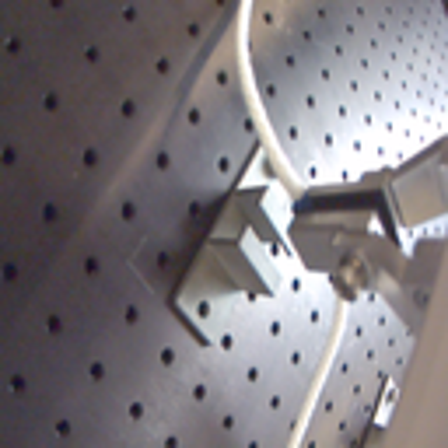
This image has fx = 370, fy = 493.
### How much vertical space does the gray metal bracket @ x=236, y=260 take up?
Around 2.9 cm

